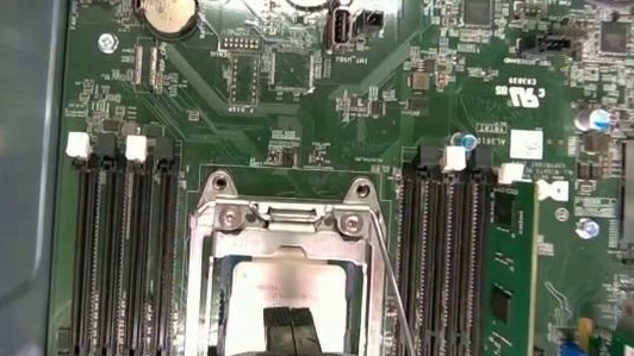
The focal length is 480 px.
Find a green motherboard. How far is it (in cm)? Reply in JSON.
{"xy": [291, 76], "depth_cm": 18.6}
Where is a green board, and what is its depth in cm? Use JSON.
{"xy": [254, 98], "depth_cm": 18.6}
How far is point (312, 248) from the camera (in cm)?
17.7
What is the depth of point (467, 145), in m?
0.181
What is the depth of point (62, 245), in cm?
17.9
